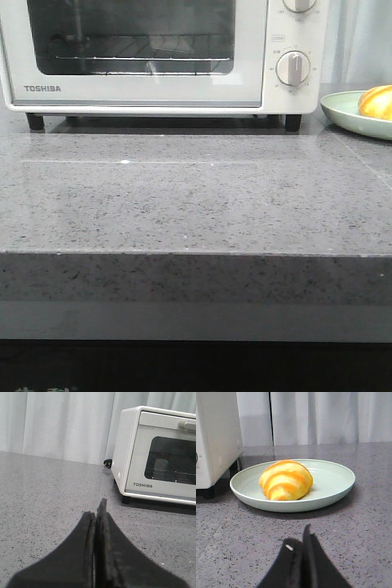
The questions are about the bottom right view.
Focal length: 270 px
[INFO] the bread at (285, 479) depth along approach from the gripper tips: 27.3 centimeters
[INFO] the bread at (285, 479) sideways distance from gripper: 2.0 centimeters to the left
